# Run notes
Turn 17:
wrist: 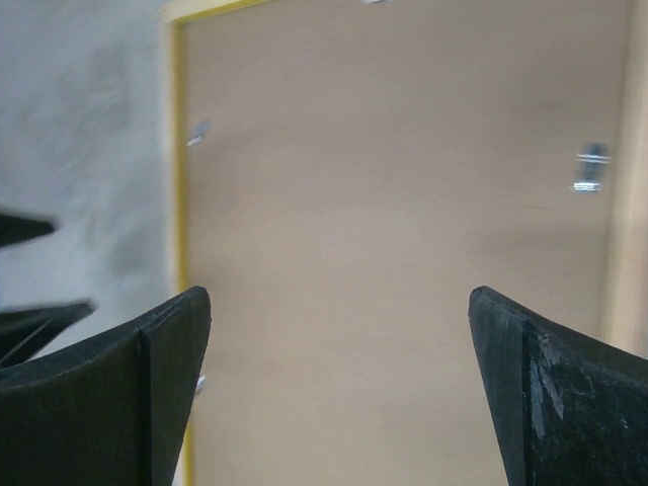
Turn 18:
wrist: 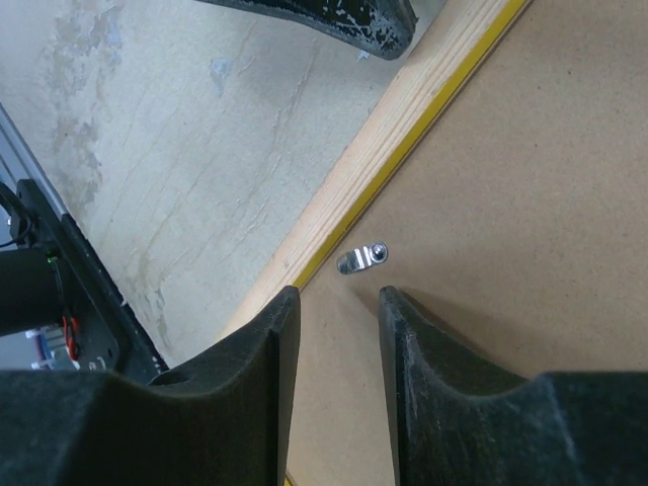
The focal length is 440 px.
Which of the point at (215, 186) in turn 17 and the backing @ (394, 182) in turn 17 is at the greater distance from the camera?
The point at (215, 186) in turn 17.

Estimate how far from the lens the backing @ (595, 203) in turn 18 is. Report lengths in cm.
Approximately 10.8 centimetres.

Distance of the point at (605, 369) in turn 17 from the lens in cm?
Approximately 7.6 centimetres.

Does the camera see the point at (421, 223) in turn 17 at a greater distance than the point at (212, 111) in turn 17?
No.

